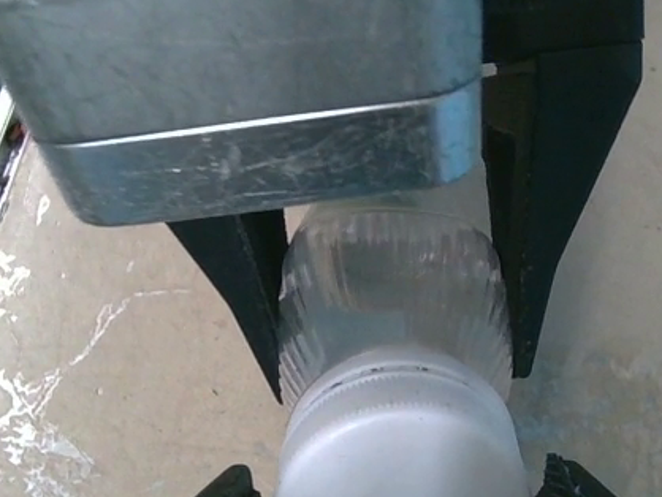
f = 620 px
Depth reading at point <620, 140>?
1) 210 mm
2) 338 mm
2
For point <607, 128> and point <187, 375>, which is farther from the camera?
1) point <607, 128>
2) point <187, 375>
2
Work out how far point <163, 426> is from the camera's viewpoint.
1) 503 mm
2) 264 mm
2
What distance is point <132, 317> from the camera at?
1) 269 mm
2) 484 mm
1
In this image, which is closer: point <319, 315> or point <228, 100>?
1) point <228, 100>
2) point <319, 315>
1
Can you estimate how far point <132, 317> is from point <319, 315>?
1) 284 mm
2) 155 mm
2
